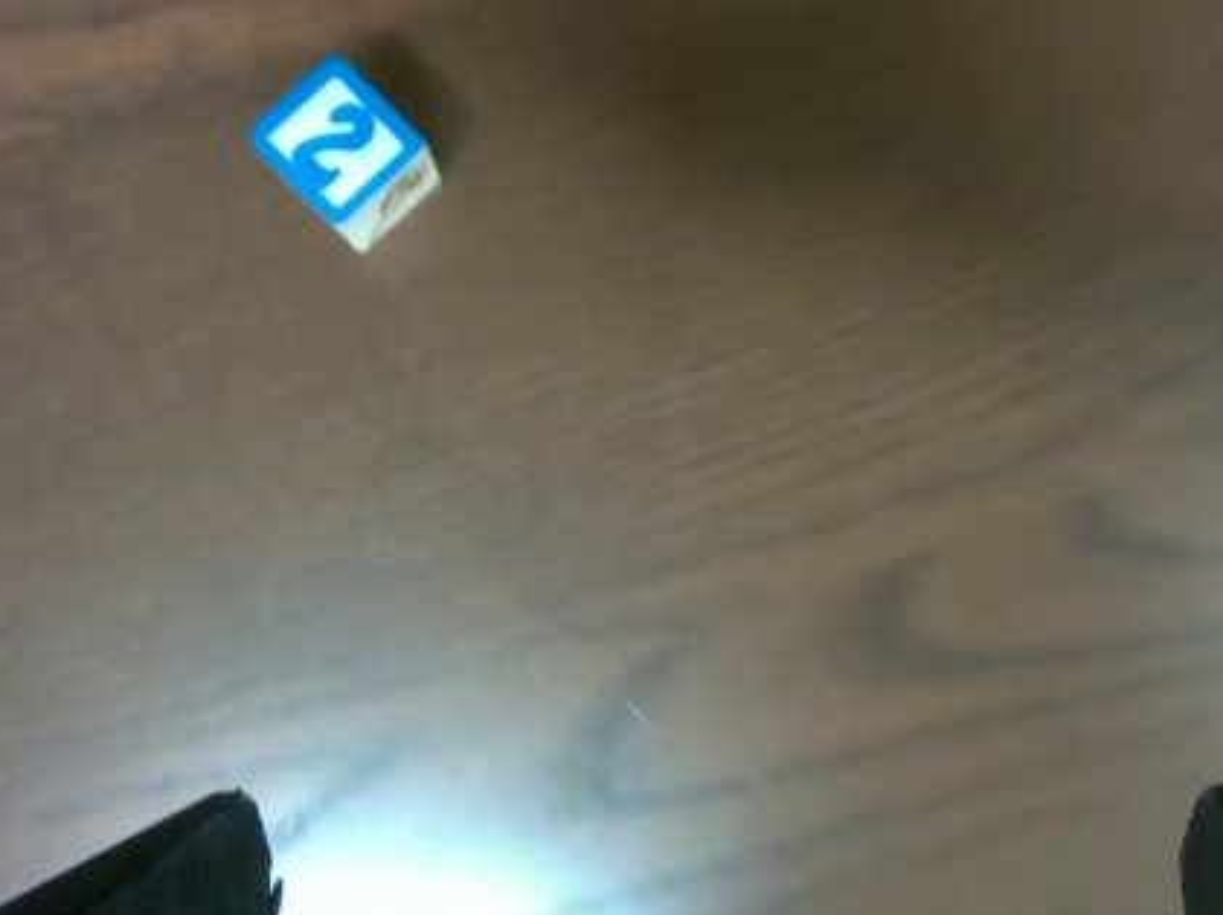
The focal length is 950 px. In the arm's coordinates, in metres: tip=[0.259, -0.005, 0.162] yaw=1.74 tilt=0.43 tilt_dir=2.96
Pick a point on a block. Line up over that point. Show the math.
Block: pixel (350, 155)
Going straight down, the gripper lands at: (616, 627)
Error right in the picture ≈ -0.064 m
Error up in the picture ≈ 0.116 m
Picture right, in the arm's axes = (cos(yaw), sin(yaw)) = (cos(1.74), sin(1.74)) = (-0.168, 0.986)
Picture up, in the arm's axes = (-sin(yaw), cos(yaw)) = (-0.986, -0.168)
Move = error right × picture right + error up × picture up = -0.064 × (-0.168, 0.986) + 0.116 × (-0.986, -0.168) = (-0.104, -0.083) m
Goal = tip + move = (0.259, -0.005) + (-0.104, -0.083) = (0.155, -0.088) m
Length of the move = √((-0.104)² + (-0.083)²) = 0.133 m
Lined up already (within 0.02 m)? 0.133 ≥ 0.02, so no
